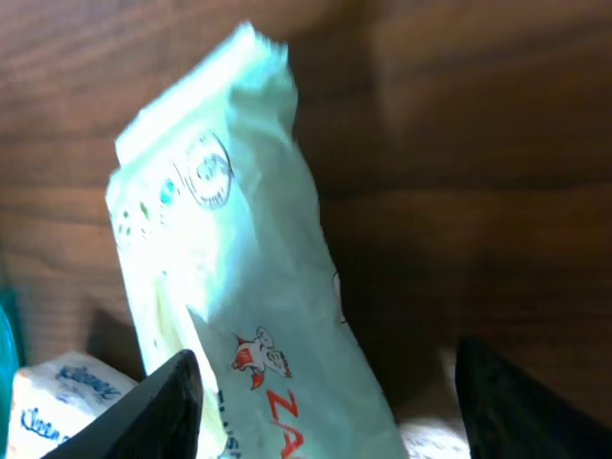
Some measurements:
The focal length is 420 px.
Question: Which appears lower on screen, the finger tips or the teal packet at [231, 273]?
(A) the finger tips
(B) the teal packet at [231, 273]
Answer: (A) the finger tips

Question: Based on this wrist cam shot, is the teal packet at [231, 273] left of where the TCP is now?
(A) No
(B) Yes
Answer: (B) Yes

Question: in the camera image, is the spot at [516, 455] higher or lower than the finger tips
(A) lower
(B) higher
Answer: (A) lower

